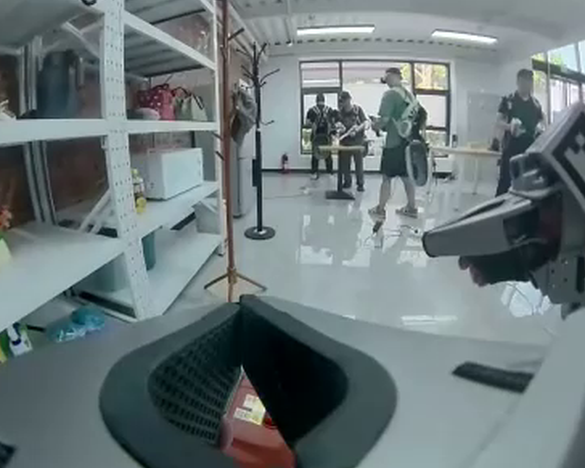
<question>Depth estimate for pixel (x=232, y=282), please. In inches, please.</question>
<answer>51.9 in.</answer>
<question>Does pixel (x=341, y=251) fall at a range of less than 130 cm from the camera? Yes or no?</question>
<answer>No.</answer>
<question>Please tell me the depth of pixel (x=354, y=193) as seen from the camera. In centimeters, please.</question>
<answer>373.2 cm.</answer>
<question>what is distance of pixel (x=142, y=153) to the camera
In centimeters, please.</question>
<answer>102.5 cm.</answer>
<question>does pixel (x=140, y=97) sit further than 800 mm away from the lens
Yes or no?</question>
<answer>Yes.</answer>
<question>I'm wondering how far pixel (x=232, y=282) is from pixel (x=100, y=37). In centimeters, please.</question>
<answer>126.9 cm.</answer>
